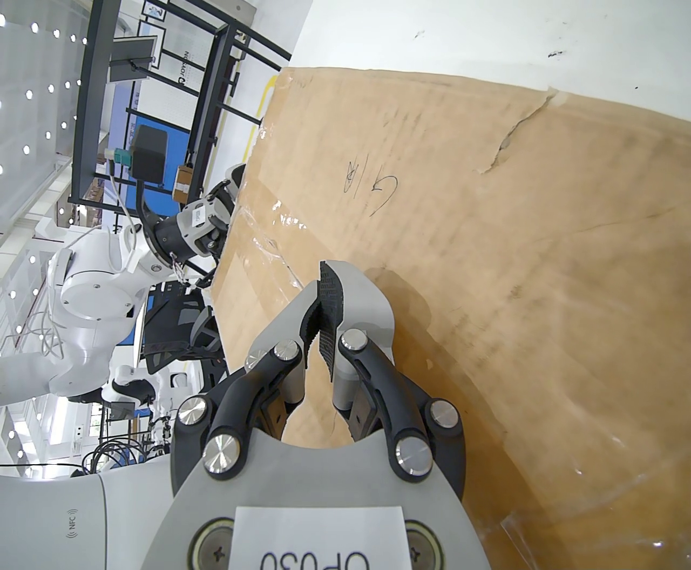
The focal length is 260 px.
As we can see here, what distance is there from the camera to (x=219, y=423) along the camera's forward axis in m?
0.065

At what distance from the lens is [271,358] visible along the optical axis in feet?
0.276

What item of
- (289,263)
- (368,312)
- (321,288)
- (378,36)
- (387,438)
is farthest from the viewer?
(378,36)

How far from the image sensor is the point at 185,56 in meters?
2.448

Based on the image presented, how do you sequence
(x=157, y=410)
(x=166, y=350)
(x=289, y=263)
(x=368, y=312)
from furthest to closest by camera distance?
1. (x=157, y=410)
2. (x=166, y=350)
3. (x=289, y=263)
4. (x=368, y=312)

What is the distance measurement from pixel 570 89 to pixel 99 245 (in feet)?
1.644

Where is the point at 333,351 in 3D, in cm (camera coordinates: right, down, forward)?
(0.0, 3.0, 10.9)

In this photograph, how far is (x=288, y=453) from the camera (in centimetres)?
6.1

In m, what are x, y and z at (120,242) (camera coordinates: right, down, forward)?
(-0.252, -0.044, 0.301)

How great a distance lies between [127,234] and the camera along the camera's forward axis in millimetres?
304

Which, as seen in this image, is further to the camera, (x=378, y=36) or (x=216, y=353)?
(x=216, y=353)

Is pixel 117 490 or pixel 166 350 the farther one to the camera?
pixel 166 350

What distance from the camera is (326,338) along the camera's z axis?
0.379 ft

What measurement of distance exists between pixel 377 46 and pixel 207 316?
994 millimetres

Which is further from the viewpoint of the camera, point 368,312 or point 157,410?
point 157,410

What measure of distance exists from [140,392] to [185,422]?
2072 millimetres

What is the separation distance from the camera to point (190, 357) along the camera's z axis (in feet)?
3.937

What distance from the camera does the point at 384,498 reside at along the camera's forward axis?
5.3 cm

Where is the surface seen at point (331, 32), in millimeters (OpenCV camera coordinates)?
(-1, -451, 445)

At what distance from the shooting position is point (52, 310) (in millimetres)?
307

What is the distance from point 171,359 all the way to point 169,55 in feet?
9.639

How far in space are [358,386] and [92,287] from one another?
35.2 centimetres

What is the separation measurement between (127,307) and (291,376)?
0.350 metres
